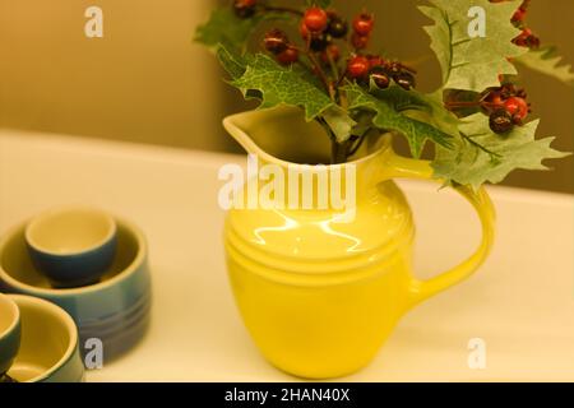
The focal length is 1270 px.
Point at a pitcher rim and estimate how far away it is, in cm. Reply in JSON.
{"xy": [283, 162], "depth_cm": 85.7}
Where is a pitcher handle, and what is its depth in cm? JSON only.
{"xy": [476, 202], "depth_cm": 87.3}
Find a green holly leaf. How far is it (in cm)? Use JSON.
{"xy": [491, 153], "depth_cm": 83.1}
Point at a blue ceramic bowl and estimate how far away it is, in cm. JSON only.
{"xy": [72, 245], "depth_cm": 99.8}
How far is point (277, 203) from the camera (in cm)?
87.3
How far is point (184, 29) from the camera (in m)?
1.278
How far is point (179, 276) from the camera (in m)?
1.047
